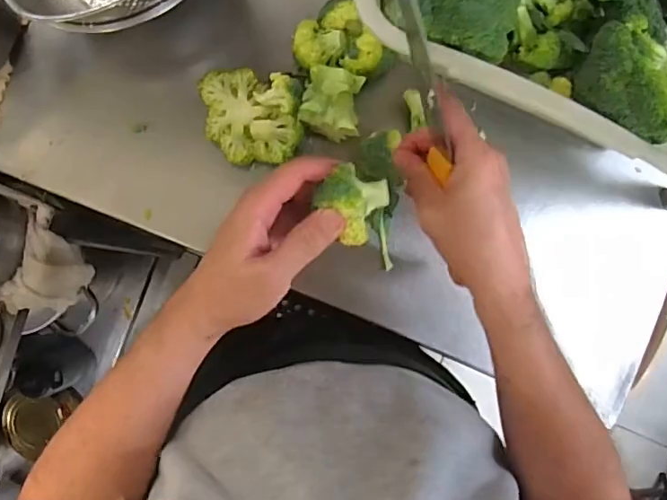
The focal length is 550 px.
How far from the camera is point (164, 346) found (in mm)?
346

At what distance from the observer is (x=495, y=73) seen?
0.405 meters

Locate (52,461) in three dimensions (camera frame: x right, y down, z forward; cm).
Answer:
(-19.9, 15.3, 33.8)

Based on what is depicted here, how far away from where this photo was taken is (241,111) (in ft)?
1.504

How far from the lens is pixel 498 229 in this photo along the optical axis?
34.8 centimetres

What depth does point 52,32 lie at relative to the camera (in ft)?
1.643

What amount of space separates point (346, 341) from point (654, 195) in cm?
38.3

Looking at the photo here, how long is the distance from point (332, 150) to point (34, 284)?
1.118ft

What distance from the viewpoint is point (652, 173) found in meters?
0.545

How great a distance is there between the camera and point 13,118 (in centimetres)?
49.5

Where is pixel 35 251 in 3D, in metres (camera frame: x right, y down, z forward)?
(-0.308, -0.003, 0.516)

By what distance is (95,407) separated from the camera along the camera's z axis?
0.347m

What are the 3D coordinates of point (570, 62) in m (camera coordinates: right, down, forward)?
(0.222, -0.171, 0.452)

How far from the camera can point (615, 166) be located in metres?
0.538
